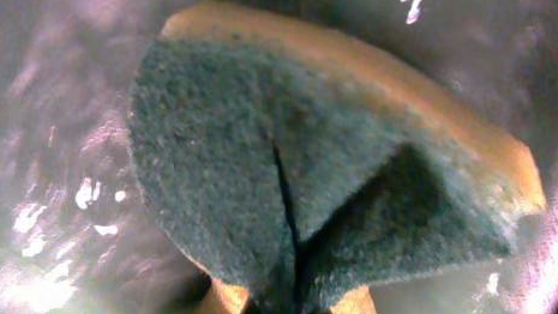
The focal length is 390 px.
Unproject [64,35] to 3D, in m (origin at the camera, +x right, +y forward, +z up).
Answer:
(-0.042, 0.078, 0.024)

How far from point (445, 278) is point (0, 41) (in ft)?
0.39

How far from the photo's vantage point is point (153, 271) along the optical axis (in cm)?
10.5

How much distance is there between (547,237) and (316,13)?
78 mm

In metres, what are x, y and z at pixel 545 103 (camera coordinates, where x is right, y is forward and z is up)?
(0.055, 0.079, 0.011)

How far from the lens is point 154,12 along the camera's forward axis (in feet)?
0.25

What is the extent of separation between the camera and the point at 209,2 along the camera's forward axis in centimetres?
7.7

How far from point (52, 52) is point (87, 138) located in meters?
0.02

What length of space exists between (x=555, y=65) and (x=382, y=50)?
34 mm

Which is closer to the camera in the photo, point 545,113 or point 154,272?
point 545,113

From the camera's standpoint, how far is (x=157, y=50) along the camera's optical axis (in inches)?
2.93

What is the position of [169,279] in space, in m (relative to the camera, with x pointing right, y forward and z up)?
(-0.030, 0.106, -0.034)

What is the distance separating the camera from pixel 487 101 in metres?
0.08

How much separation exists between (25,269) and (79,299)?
16mm

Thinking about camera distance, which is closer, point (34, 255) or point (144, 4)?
point (144, 4)

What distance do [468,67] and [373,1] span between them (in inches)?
0.92

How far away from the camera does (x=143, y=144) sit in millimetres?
82

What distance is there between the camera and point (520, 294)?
0.10 metres

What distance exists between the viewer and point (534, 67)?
76 millimetres

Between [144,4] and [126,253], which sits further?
[126,253]

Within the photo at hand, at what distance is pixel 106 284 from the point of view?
10.8cm
